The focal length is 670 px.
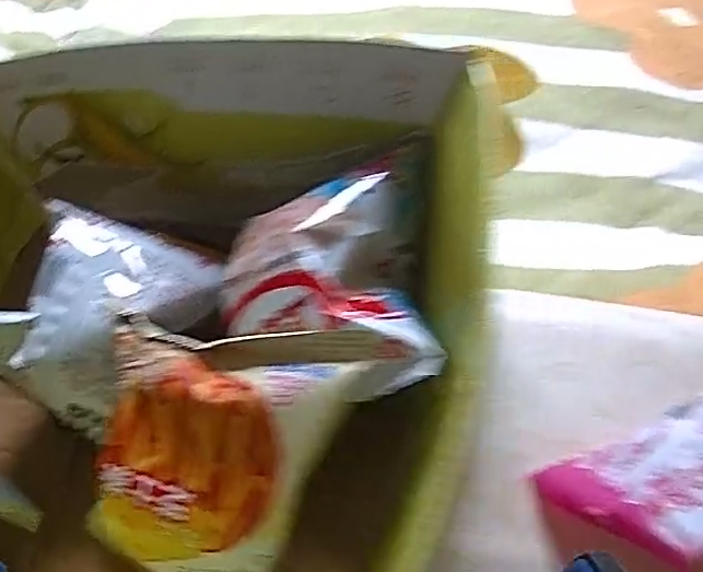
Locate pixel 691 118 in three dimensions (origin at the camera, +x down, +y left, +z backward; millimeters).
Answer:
(-193, -377, -661)

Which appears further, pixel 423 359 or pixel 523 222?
pixel 523 222

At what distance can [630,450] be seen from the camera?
0.835ft

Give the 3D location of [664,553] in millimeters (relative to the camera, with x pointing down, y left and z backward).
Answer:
(90, -113, -206)

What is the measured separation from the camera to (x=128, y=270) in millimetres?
286

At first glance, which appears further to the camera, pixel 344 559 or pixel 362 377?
pixel 344 559

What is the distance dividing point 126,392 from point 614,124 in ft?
1.99

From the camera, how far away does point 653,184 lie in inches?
24.19

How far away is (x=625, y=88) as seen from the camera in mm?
695

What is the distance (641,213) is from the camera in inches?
23.42

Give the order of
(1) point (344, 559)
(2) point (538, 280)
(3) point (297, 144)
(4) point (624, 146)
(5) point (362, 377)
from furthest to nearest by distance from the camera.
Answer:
(4) point (624, 146)
(2) point (538, 280)
(3) point (297, 144)
(1) point (344, 559)
(5) point (362, 377)

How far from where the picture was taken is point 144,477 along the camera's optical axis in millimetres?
212

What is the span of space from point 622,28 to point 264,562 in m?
0.78

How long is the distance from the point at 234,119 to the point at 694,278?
396 millimetres

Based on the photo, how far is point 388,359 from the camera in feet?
0.74

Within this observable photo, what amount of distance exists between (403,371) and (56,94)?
9.65 inches

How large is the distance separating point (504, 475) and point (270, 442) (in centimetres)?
12.6

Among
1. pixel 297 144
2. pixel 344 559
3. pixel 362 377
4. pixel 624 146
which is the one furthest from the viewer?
pixel 624 146

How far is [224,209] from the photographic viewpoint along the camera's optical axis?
0.36 m

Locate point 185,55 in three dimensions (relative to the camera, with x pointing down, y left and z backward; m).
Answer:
(-0.111, 0.076, -0.300)

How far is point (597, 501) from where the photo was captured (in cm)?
24.0

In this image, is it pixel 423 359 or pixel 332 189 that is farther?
pixel 332 189

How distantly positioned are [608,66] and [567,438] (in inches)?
22.68
